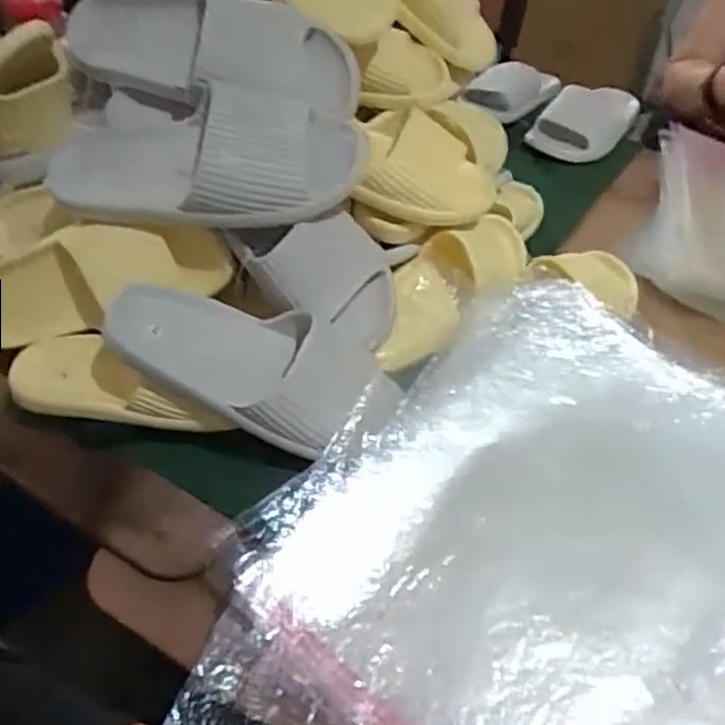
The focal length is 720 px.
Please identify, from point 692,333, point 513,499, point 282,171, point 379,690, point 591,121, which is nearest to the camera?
point 379,690

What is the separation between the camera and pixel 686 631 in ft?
1.565

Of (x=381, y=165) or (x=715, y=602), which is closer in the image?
(x=715, y=602)

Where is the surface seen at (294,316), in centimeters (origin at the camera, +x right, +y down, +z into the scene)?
(-5.7, -3.9, 60.6)

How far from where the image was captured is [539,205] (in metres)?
0.875

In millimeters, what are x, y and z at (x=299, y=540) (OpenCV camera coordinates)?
(-45, 127, 512)

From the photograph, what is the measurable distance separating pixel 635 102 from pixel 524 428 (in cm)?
73.2

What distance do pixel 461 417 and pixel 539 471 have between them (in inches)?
2.95

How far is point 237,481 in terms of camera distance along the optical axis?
0.642 m

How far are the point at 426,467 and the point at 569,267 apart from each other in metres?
0.337

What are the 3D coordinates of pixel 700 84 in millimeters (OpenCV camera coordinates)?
(548, -451, 1167)

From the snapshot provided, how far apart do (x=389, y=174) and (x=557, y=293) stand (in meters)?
0.190

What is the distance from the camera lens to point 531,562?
1.708 ft

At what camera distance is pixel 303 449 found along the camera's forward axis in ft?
1.957

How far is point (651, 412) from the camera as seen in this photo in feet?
1.972

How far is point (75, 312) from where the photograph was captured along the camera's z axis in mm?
657

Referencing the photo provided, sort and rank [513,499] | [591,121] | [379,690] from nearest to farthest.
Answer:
[379,690], [513,499], [591,121]

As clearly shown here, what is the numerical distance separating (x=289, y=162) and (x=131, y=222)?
0.147 metres

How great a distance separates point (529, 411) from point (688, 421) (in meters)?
0.132

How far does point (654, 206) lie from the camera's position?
945 mm

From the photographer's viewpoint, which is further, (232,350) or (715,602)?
(232,350)

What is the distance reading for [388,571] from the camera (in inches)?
20.19

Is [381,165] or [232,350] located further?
[381,165]
